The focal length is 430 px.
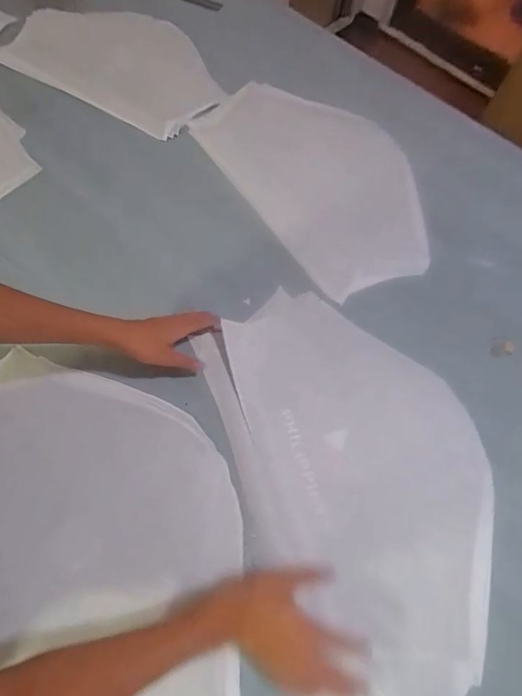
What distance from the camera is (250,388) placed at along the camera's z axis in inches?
25.03

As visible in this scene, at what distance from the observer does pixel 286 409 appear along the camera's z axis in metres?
0.627

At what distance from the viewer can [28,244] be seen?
72.1 centimetres

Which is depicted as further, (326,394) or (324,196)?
(324,196)

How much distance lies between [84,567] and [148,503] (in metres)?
0.109

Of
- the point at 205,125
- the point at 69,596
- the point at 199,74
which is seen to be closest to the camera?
the point at 69,596

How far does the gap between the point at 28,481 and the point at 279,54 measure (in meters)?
1.143

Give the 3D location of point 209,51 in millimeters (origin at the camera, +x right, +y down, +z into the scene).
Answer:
(-143, -783, 1174)

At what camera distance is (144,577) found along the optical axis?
1.621 feet

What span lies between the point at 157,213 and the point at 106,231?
10.2 centimetres

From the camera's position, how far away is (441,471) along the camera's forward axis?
2.031ft

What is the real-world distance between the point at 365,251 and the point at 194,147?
0.395 meters

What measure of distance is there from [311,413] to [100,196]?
0.571 meters

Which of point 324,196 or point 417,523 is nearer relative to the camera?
point 417,523

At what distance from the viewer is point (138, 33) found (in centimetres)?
101.3

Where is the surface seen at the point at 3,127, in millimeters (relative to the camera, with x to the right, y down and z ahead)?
(-539, -458, 868)

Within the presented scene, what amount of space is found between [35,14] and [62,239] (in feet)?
2.368

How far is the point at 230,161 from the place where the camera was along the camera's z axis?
0.850 metres

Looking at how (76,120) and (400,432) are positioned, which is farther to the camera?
(76,120)

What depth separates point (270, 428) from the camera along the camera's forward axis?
61.4 cm

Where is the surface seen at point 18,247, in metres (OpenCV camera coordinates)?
(-0.422, -0.172, 0.711)

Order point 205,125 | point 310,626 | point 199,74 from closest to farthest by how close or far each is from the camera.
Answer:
point 310,626 < point 205,125 < point 199,74

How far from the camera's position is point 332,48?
41.98 inches
